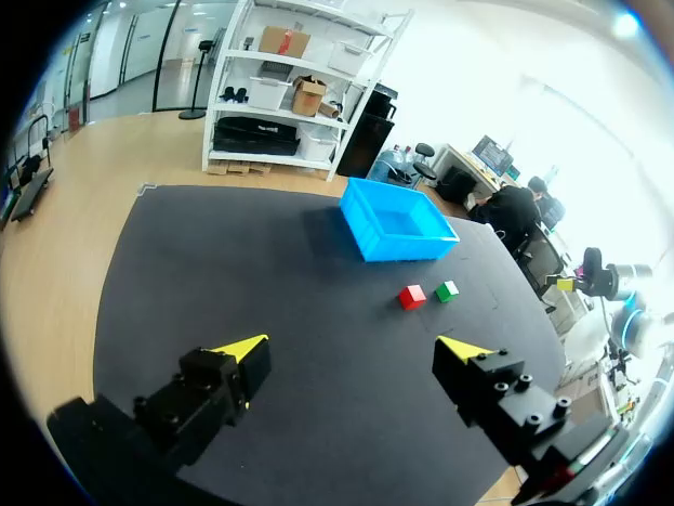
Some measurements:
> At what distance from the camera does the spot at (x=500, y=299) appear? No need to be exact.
Approximately 49 cm.
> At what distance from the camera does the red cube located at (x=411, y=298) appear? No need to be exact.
Approximately 35 cm.
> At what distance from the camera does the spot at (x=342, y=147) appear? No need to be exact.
Approximately 180 cm.
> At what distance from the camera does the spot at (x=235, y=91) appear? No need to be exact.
Approximately 127 cm.
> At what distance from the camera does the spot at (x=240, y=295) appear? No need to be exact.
Approximately 28 cm.
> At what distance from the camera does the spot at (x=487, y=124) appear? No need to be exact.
Approximately 226 cm.
